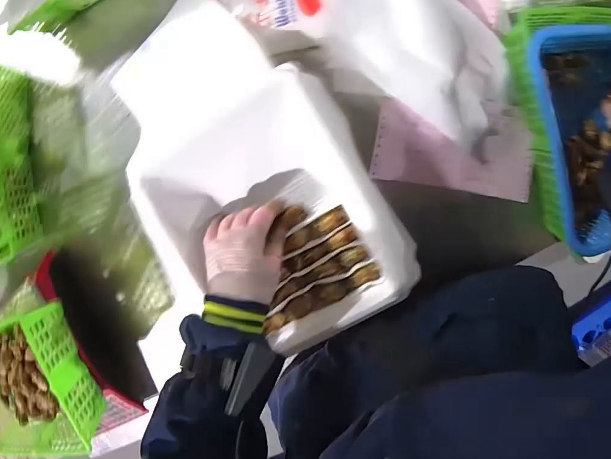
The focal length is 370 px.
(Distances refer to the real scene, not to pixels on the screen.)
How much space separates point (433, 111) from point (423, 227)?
0.538 ft

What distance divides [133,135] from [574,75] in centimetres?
63.9

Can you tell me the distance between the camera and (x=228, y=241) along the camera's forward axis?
1.249ft

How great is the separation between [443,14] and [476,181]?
0.239 m

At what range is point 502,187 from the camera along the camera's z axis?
0.482m

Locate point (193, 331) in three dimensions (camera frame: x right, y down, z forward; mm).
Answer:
(-111, 93, 338)

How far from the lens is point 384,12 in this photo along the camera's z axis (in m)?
0.409

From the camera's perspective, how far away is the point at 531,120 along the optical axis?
1.385 ft

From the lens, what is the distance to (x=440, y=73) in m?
0.425

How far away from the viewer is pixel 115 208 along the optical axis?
0.524 metres

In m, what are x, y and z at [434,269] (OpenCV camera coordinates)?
(0.191, 0.059, 0.529)

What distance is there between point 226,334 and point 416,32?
0.410m

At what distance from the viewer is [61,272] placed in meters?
0.584

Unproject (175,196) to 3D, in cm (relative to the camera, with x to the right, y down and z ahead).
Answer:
(-15.2, -4.0, 41.4)

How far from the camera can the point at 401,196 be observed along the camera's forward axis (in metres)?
0.493

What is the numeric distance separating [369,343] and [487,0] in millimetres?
479

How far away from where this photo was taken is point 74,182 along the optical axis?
52.1cm
